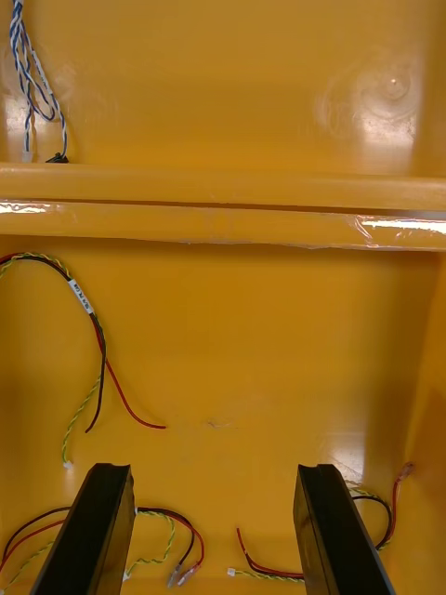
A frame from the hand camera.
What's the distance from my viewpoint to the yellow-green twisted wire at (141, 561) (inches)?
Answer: 11.1
